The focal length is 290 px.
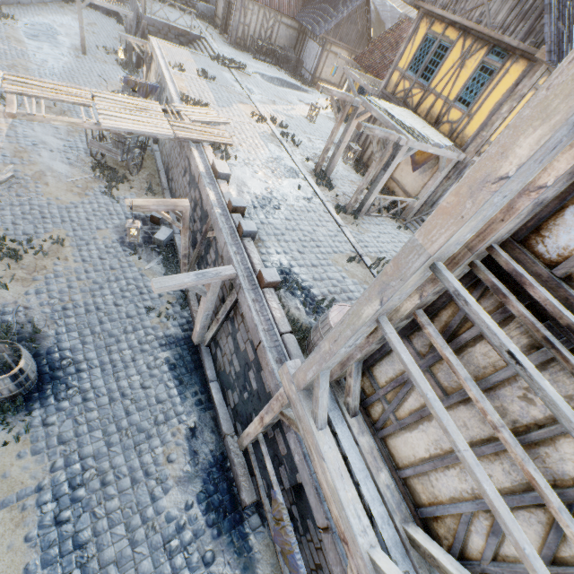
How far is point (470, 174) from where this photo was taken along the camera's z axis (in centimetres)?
200

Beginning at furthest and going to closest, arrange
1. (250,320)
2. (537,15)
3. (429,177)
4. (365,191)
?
(365,191) → (429,177) → (537,15) → (250,320)

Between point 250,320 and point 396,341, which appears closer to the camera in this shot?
point 396,341

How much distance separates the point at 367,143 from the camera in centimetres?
1429

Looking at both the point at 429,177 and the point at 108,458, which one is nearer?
the point at 108,458

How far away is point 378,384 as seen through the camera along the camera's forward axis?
13.7 ft

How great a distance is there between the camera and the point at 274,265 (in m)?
7.46

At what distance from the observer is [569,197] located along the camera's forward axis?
7.45ft

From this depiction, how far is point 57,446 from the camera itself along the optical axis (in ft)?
20.0

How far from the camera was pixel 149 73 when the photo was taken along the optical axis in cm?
1697

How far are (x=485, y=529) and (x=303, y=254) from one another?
644 centimetres

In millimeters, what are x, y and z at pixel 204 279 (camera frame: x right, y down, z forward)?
(-1787, -164, 6184)

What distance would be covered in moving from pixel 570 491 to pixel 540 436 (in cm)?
43

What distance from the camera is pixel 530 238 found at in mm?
2520

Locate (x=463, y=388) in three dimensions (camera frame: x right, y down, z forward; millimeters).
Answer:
(1905, 1100, 3102)

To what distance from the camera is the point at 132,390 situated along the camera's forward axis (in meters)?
7.33

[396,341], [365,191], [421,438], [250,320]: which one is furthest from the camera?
[365,191]

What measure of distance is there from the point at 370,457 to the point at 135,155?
14272mm

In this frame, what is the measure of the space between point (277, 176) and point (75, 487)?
10.3 metres

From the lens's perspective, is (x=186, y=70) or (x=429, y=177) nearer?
(x=429, y=177)

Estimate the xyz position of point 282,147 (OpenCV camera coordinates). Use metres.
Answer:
(-0.18, -6.14, 12.64)

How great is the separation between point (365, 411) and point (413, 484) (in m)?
1.04

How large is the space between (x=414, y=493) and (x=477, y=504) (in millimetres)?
897
